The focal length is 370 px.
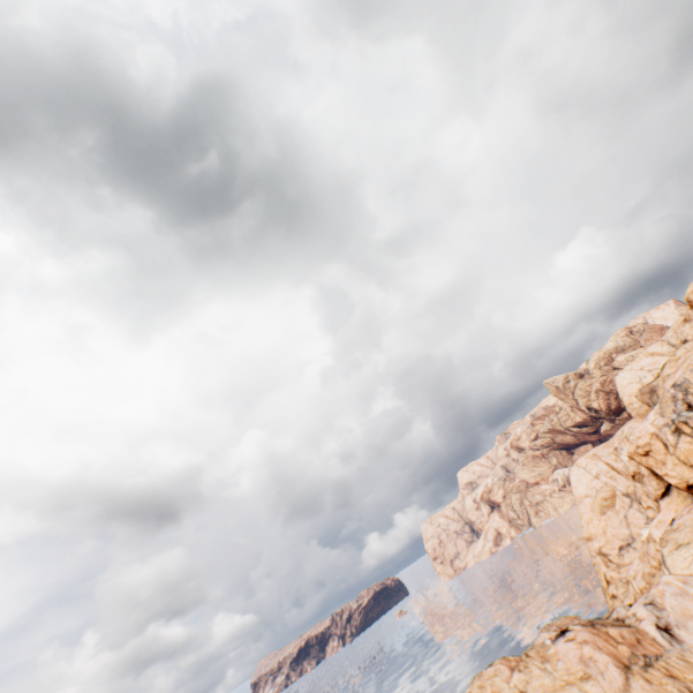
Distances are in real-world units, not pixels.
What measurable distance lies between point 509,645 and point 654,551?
3942cm

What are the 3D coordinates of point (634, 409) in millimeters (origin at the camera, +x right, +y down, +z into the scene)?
(50375, 11279, 65509)

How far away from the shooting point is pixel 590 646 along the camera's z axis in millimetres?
20138

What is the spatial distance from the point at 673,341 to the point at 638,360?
287 inches

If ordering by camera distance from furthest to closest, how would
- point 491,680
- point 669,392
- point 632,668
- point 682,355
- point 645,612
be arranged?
point 682,355
point 669,392
point 491,680
point 645,612
point 632,668

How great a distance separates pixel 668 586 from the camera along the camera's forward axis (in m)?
23.0

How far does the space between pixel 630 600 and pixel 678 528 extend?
4287 cm

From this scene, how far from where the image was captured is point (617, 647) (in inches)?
782

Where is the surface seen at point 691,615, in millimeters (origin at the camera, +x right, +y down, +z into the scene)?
(19396, 15205, 20949)

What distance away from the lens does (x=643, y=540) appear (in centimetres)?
5408

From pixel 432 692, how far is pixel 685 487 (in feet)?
207

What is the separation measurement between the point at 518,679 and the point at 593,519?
6262 cm

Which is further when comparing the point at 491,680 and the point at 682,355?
the point at 682,355

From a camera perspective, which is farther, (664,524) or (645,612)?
(664,524)

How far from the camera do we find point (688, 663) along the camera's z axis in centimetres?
1870

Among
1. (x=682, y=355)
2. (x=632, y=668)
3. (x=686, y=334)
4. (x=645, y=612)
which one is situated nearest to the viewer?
(x=632, y=668)

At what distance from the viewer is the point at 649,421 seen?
5074 centimetres

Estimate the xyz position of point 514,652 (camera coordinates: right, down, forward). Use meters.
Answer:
(30.70, 56.16, 67.32)

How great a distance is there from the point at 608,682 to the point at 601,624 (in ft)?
13.3

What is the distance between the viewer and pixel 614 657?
19386mm

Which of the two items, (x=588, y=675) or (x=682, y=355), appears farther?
(x=682, y=355)

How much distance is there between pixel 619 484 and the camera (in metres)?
65.8

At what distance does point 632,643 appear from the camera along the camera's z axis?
1996cm
